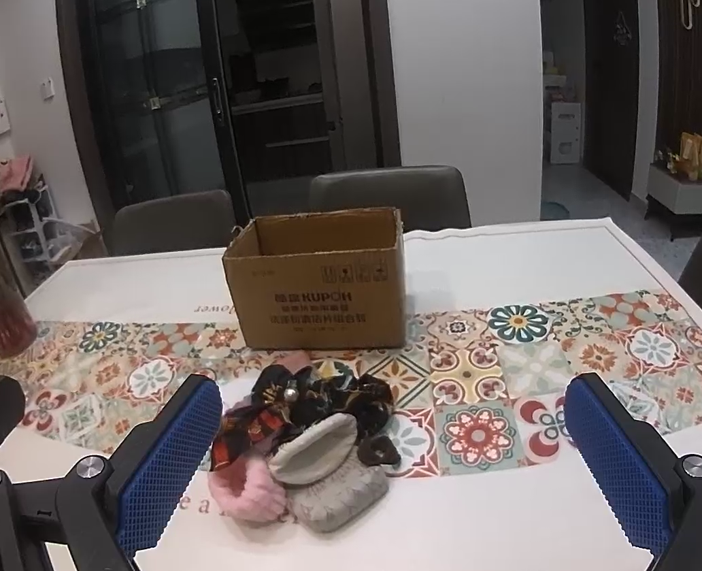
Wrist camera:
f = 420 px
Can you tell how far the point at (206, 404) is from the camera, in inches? 4.2
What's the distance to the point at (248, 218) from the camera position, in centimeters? 192.4
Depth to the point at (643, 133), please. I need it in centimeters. 220.4
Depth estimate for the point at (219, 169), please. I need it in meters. 1.832
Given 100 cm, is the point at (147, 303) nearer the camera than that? yes
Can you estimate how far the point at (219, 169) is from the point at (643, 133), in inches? 105.0
